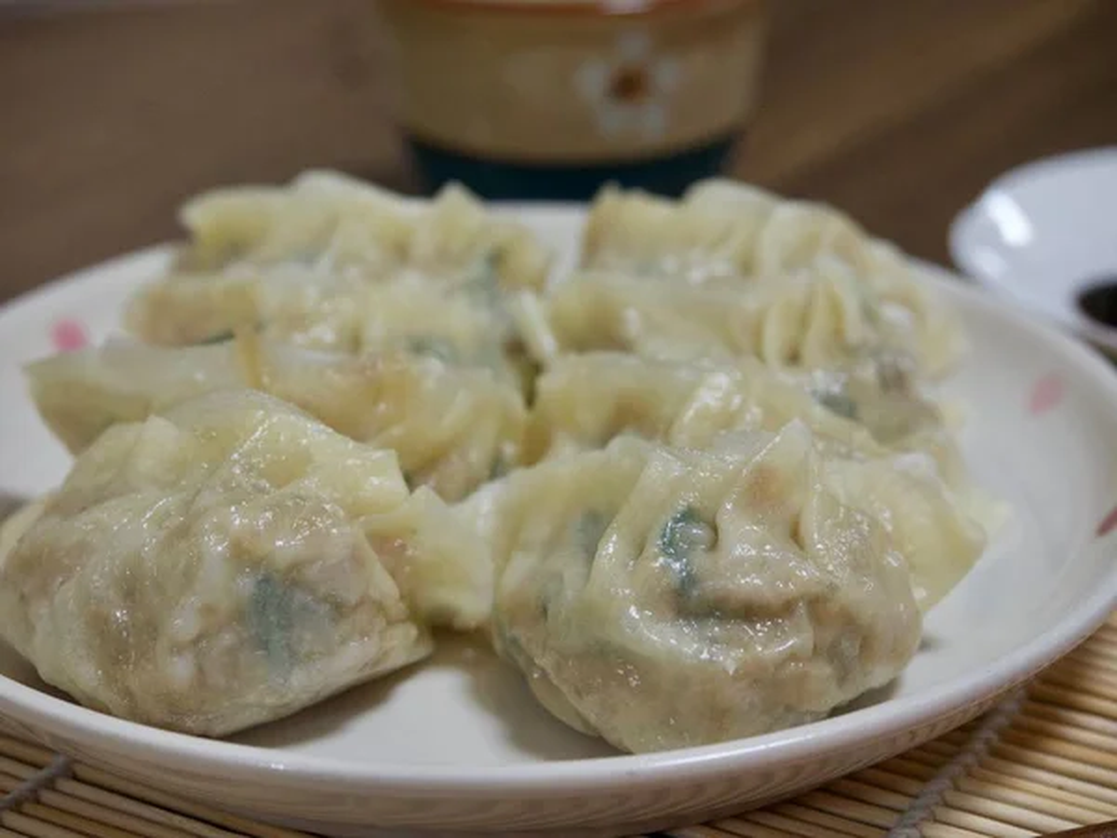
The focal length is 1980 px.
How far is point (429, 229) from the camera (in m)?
0.406
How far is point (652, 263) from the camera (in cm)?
39.6
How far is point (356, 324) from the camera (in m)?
0.366
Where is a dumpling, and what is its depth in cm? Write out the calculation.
Position in the image: (322, 384)
Opposite edges: (28, 369), (524, 425)
Apparent size = sqrt((524 - 28)^2 + (425 - 369)^2) = 499 px
Physical size ≈ 8.5 cm
Distance = focal length * physical size / apparent size = 1980 * 8.5 / 499 = 33.7 cm
